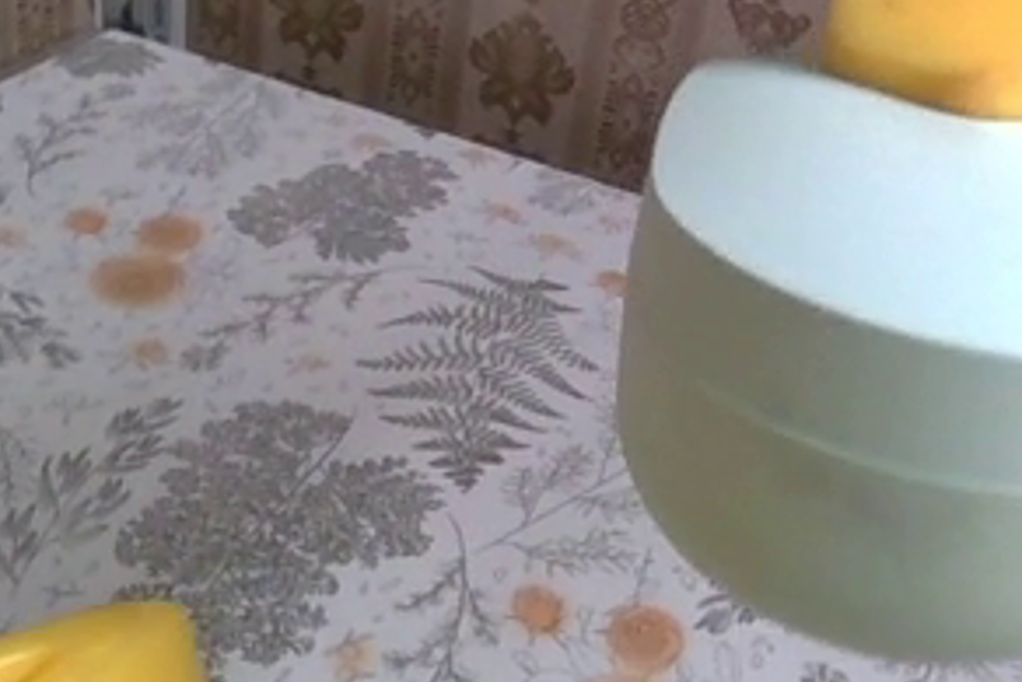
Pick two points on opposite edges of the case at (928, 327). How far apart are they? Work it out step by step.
Real size ≈ 4.0 cm
Endpoints: (861, 648), (971, 124)
Size in the image = sqrt((971 - 861)^2 + (648 - 124)^2) = 535 px
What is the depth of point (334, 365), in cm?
58.1
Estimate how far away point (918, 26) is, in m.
0.112
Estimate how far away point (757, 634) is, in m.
0.492
